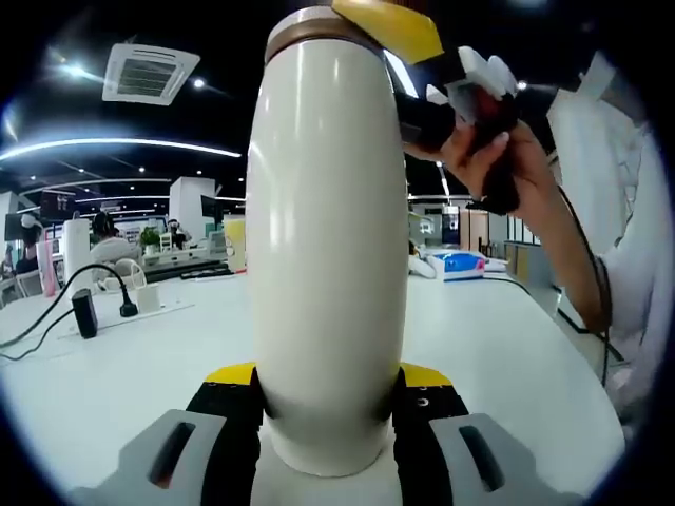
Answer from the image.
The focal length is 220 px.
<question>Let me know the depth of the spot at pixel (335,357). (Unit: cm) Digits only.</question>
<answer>6.9</answer>
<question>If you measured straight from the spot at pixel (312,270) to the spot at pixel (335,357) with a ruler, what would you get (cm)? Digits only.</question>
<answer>3.0</answer>
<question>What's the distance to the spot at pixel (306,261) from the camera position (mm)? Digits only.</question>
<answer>65</answer>
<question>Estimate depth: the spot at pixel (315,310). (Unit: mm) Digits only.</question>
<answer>67</answer>
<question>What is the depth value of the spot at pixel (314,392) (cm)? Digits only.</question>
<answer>7.0</answer>
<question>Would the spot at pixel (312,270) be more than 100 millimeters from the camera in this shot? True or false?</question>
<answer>false</answer>
